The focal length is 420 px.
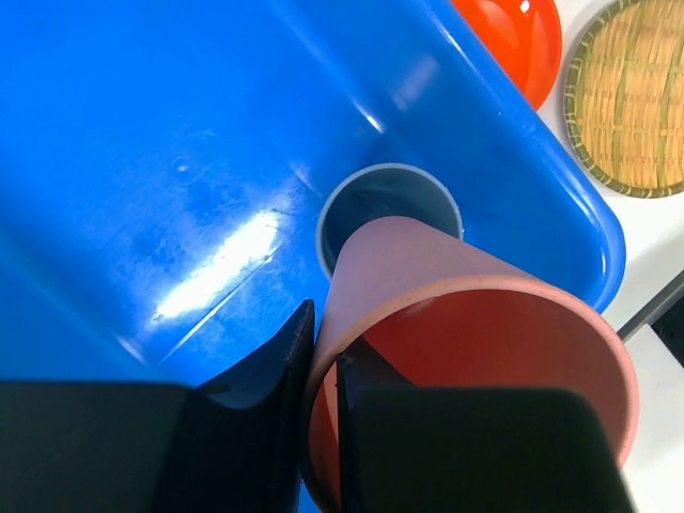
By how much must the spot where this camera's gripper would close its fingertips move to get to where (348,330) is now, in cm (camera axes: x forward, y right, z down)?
(-5.3, 0.8, 0.0)

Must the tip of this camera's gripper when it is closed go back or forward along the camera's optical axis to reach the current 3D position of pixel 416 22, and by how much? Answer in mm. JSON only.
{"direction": "forward", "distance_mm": 72}

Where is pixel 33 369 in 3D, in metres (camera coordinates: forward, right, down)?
(0.289, -0.214, 0.076)

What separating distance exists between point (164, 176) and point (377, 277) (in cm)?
28.6

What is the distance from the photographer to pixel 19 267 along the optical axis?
33.4 cm

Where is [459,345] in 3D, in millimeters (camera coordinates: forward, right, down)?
(174, 48, 35)

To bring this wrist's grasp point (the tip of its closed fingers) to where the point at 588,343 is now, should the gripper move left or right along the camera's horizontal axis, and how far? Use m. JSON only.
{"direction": "right", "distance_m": 0.071}

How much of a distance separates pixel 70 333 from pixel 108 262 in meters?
0.064

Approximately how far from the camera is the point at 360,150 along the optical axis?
35.8cm

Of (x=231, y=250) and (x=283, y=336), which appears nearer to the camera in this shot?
(x=283, y=336)

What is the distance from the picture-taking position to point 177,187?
34.9 centimetres

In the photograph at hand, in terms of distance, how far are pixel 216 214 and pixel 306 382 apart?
0.293m

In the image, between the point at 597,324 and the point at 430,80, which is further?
the point at 430,80

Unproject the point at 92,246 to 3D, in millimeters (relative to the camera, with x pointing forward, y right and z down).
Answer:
(350, -210, -12)

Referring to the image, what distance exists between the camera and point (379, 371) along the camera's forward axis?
3.34 inches

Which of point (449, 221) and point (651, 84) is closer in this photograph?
point (449, 221)

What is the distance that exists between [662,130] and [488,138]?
0.804 feet

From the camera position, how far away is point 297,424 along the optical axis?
74 millimetres

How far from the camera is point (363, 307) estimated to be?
0.102 metres

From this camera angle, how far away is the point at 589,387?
114mm

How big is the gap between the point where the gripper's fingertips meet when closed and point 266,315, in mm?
236

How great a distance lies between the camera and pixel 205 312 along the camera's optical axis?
36.9cm

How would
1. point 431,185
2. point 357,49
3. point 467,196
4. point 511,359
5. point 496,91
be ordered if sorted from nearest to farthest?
point 511,359
point 496,91
point 431,185
point 357,49
point 467,196

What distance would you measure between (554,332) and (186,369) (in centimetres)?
33.1

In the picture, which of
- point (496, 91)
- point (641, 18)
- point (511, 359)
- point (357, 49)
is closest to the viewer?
point (511, 359)

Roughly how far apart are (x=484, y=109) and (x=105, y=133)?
29.1 cm

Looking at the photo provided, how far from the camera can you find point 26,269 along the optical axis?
0.337 meters
